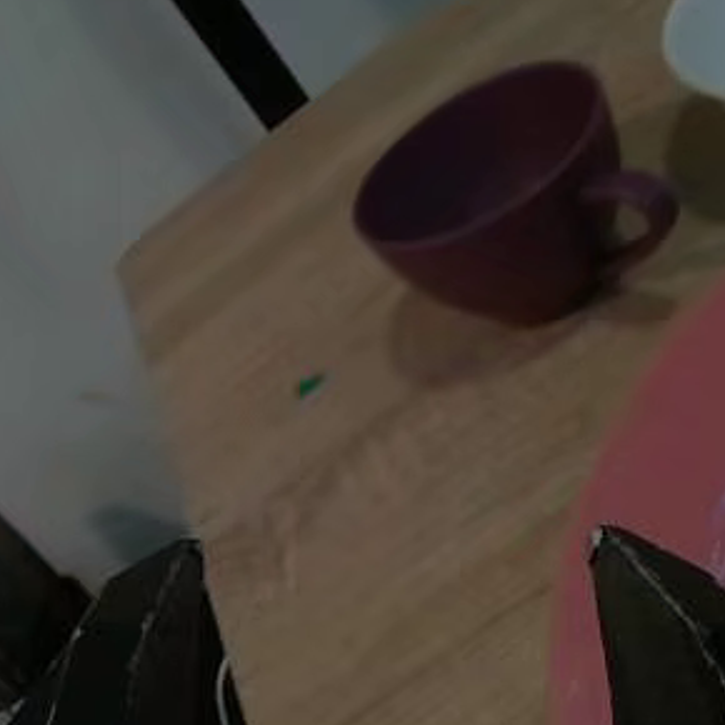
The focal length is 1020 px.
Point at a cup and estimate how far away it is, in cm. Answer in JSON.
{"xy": [468, 176], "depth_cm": 39.1}
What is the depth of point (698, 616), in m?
0.086
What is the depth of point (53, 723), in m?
0.078
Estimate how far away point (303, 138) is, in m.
0.615
